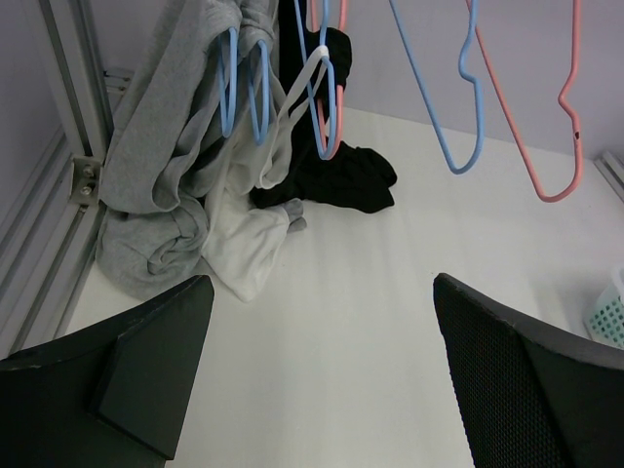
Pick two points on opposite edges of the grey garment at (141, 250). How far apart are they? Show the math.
True size ≈ 12.1 cm
Edges: (98, 260), (205, 237)
Apparent size = √((205 - 98)² + (260 - 237)²) = 109 px
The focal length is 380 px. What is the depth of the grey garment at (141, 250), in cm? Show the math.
Depth = focal length · true size / apparent size = 380 · 12.1 / 109 = 42.2 cm
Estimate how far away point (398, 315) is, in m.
0.509
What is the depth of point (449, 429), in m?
0.433
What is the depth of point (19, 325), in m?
0.354
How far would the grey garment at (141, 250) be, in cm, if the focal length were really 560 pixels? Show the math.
Depth = focal length · true size / apparent size = 560 · 12.1 / 109 = 62.2 cm
